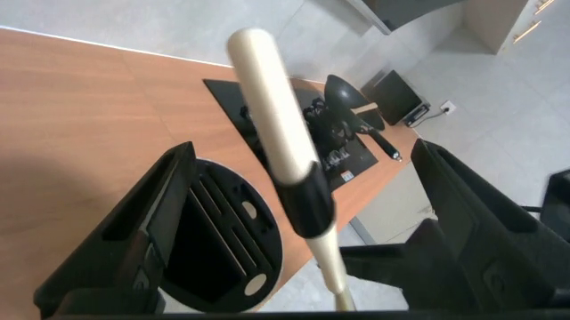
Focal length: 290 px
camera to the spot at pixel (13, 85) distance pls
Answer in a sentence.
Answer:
The camera sees the spot at pixel (13, 85) at a depth of 380 millimetres.
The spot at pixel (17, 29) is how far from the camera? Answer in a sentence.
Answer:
The camera sees the spot at pixel (17, 29) at a depth of 435 millimetres.
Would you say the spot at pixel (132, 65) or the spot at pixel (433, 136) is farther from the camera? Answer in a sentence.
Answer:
For the spot at pixel (132, 65) versus the spot at pixel (433, 136), the deeper object is the spot at pixel (433, 136).
